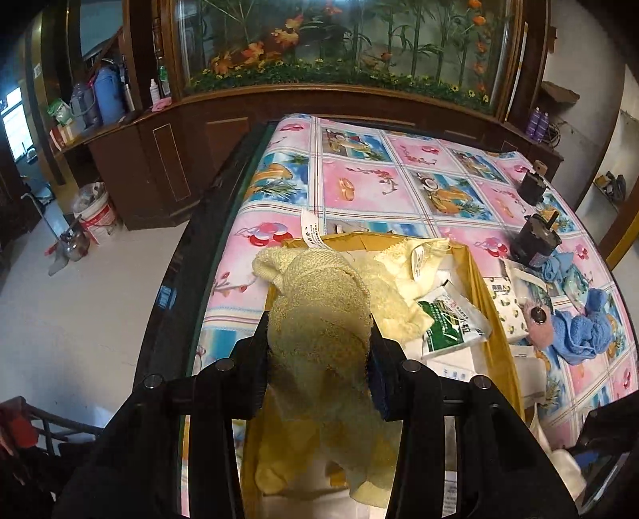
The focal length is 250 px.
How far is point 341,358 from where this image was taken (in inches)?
3.26

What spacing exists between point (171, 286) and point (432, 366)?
253mm

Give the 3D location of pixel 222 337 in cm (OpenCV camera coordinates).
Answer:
(-7.6, 6.2, 18.3)

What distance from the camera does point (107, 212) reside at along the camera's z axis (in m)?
1.14

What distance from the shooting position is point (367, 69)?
0.91 m

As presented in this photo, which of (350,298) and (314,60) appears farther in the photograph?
(314,60)

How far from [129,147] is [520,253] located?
4.913ft

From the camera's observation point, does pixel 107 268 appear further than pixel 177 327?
Yes

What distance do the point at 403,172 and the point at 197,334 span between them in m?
0.37

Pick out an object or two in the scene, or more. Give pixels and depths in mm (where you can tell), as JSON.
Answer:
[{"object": "patterned tissue pack", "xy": [505, 308], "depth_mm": 183}, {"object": "yellow towel", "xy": [320, 319], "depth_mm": 84}, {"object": "pink fluffy pouch", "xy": [539, 323]}, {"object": "blue towel", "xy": [583, 327]}, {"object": "flowered tablecloth", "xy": [360, 180], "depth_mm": 342}]

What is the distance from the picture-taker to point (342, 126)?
0.48 metres

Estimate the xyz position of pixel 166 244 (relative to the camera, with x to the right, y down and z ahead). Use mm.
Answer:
(-873, -97, 1246)

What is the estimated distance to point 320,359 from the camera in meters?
0.08

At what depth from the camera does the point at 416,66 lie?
2.867ft

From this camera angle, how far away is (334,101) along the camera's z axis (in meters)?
0.97

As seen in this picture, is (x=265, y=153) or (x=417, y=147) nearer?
(x=265, y=153)

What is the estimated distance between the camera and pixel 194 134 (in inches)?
41.20

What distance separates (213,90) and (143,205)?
0.78m
